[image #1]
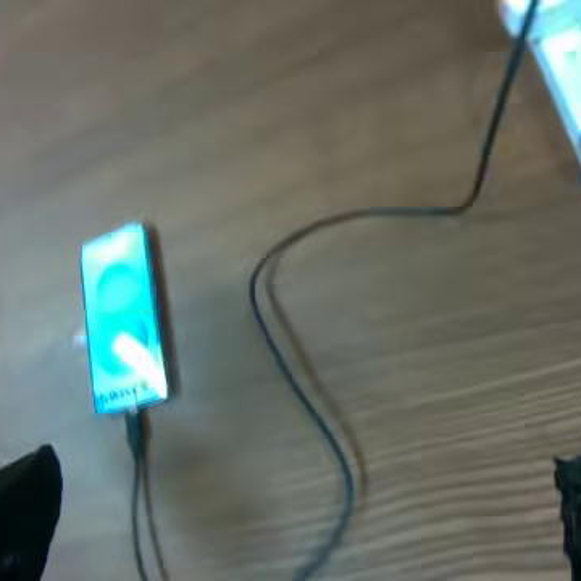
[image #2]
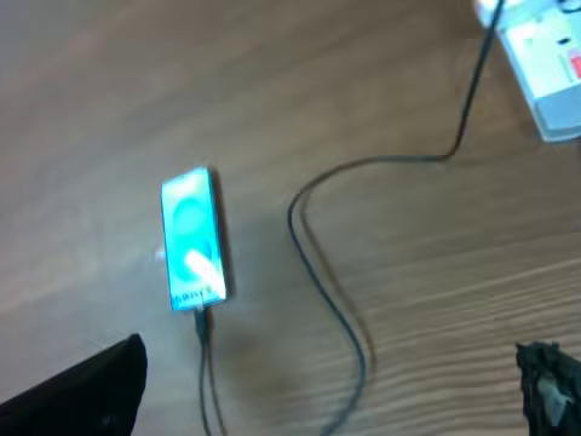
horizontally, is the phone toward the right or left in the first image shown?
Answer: left
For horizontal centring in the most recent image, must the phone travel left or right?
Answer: right
